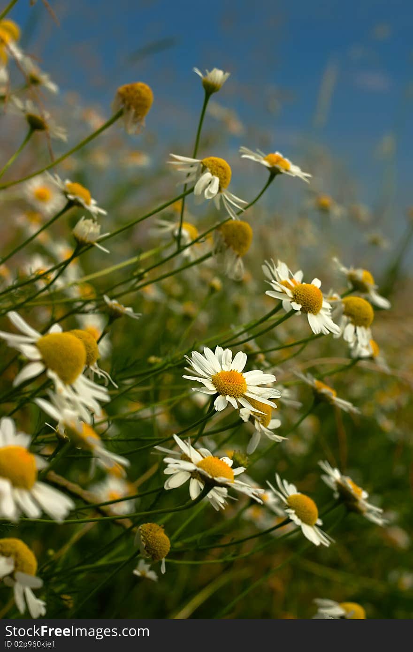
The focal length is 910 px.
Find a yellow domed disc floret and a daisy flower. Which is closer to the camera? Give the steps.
Yellow domed disc floret: pixel (63, 354), depth ≈ 18.0 cm
Daisy flower: pixel (205, 474), depth ≈ 20.4 cm
Depths: 18.0 < 20.4
Closer: yellow domed disc floret
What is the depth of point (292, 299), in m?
0.246
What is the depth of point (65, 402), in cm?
17.3
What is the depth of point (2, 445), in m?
0.171
